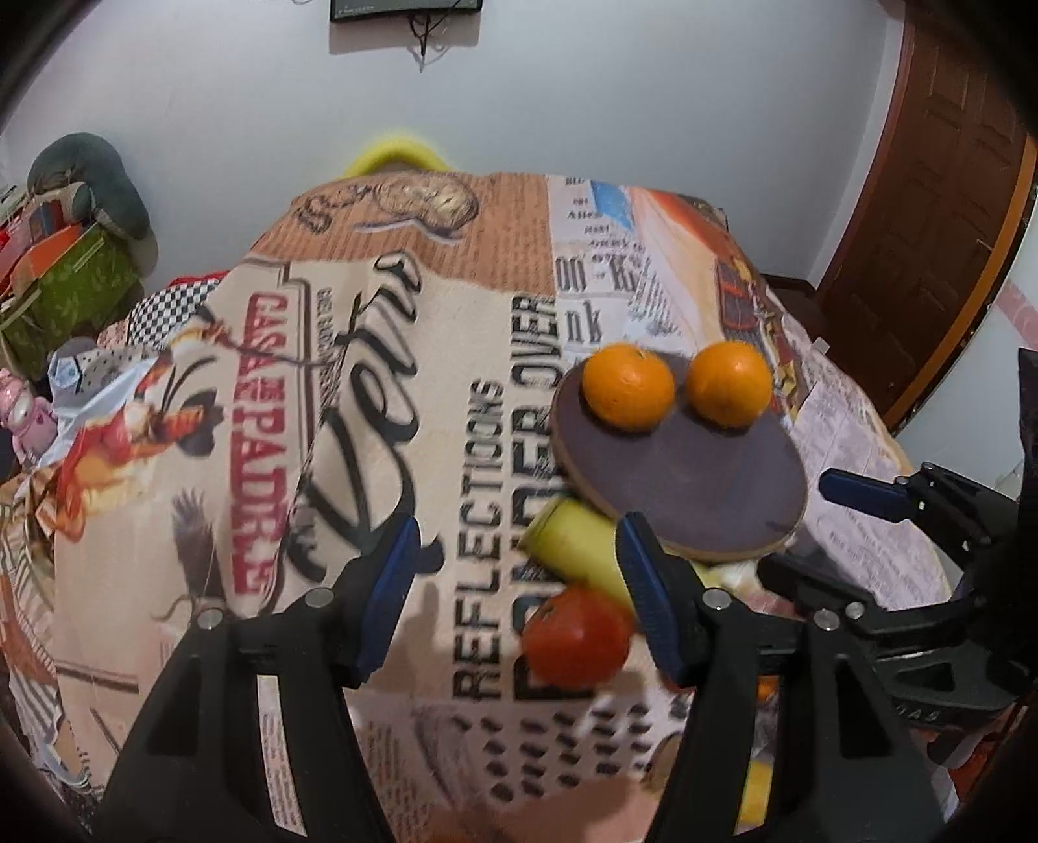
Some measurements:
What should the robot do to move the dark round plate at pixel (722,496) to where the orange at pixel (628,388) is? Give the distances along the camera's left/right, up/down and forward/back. 2.6 inches left, 2.8 inches up and 0.2 inches forward
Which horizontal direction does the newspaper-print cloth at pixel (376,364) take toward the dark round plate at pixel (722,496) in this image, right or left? right
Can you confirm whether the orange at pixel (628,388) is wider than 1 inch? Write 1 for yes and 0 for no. 1
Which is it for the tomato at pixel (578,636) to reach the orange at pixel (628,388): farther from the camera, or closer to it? farther
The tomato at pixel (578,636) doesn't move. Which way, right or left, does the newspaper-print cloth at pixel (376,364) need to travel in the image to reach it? right
